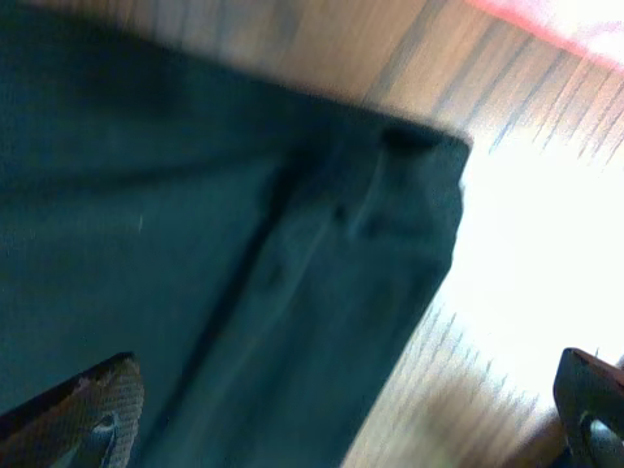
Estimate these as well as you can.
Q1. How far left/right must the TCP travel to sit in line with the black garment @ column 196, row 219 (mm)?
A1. Around 63 mm left.

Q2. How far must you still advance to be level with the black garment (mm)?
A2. About 92 mm.

